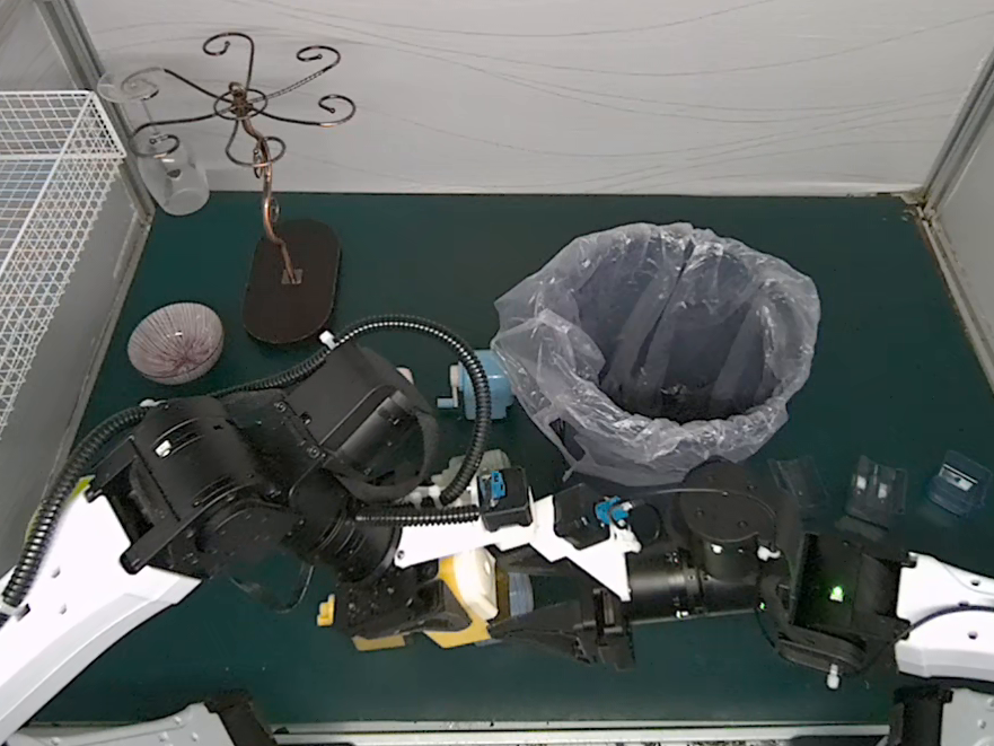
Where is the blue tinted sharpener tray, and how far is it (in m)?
(959, 476), 0.949 m
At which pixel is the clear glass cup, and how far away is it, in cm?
(166, 169), 98.7 cm
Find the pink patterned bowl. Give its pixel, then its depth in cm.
(173, 342), 104.7 cm
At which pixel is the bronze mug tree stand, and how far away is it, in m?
(295, 268), 1.113 m
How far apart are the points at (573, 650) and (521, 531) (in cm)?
13.4
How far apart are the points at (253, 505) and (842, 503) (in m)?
0.716
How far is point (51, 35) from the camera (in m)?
1.013
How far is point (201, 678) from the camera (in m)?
0.783
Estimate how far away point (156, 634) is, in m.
0.427
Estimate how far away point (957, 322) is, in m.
1.119
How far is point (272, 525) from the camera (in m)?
0.414
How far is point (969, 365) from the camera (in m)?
1.059
